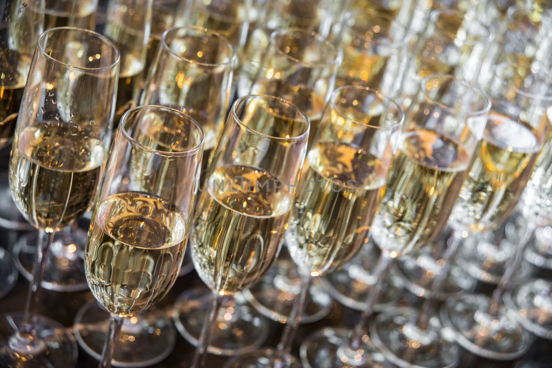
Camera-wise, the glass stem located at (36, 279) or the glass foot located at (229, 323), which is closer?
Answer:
the glass stem
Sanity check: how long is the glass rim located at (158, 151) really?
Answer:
4.6 centimeters
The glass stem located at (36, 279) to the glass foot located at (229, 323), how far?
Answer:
16.7 centimeters
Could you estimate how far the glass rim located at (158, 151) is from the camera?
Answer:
60.5 centimeters
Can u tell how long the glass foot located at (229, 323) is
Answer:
7.1 centimeters
